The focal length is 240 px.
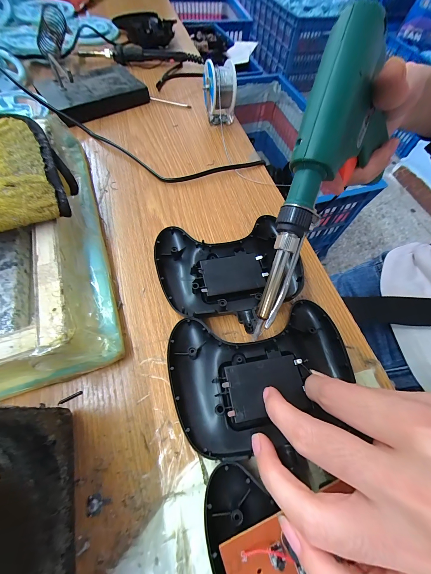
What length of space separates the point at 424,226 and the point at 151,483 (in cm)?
170.5

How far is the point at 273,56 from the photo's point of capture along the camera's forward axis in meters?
2.031

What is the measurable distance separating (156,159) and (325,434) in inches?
12.25

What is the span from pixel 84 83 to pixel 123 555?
489mm

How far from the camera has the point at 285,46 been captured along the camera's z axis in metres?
1.893

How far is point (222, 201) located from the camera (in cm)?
26.0

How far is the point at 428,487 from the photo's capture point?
0.252 ft

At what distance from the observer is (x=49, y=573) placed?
122 millimetres

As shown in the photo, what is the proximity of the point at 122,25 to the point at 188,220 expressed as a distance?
0.491m

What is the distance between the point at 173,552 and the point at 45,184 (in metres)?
0.252

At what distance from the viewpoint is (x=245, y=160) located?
0.297m

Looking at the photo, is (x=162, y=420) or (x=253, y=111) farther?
(x=253, y=111)

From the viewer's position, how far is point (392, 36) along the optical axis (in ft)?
5.166

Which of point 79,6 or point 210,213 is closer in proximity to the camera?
point 210,213

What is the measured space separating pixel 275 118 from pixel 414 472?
151.1cm

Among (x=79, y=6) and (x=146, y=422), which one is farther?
(x=79, y=6)

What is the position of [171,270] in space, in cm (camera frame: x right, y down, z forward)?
(-3.9, -1.4, 21.4)

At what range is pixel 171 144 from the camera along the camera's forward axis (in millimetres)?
302

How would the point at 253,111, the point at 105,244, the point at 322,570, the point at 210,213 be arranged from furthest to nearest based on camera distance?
the point at 253,111
the point at 210,213
the point at 105,244
the point at 322,570

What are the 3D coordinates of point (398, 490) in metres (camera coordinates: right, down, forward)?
(0.062, 0.069, 0.081)

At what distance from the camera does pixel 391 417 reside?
9.1cm

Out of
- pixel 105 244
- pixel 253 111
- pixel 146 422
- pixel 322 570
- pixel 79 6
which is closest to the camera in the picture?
pixel 322 570

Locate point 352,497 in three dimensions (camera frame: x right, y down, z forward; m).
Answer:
(0.053, 0.082, 0.093)
